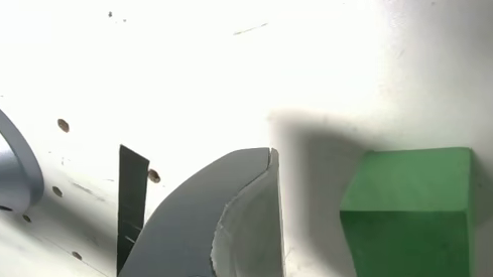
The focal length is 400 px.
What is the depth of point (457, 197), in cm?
12.0
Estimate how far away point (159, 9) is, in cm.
16.3
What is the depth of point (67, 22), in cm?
18.7
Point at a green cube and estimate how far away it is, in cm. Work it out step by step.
Position in the image: (405, 208)
Edges: (343, 227), (472, 224)
Size in pixels = sqrt((472 - 343)^2 + (227 - 224)^2) = 129 px
Actual size: about 3.9 cm
Distance = focal length * actual size / size in pixels = 400 * 3.9 / 129 = 12.1 cm
